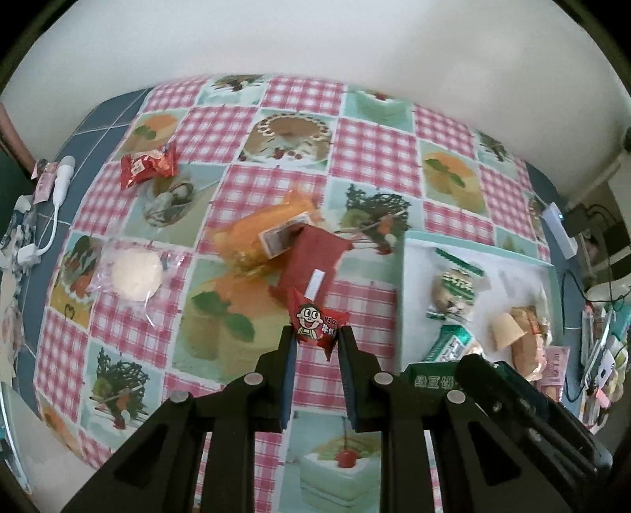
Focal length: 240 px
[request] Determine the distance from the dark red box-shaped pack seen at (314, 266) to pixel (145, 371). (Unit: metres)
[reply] About 0.198 m, straight-line.
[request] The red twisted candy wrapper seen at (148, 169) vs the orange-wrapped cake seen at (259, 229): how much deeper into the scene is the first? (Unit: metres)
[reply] The red twisted candy wrapper seen at (148, 169) is farther by 0.030 m.
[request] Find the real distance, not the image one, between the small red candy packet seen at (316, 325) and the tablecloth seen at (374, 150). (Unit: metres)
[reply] Around 0.277 m.
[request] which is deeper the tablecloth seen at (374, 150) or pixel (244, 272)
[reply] The tablecloth seen at (374, 150) is deeper.
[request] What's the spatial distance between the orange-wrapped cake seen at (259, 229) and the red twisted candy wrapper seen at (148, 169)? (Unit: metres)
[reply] I'd say 0.186 m.
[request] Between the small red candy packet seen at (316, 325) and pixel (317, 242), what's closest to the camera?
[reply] It looks like the small red candy packet seen at (316, 325) is nearer.
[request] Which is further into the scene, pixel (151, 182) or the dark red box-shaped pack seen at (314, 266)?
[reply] Pixel (151, 182) is further.
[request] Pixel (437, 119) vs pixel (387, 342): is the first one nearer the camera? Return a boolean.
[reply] False
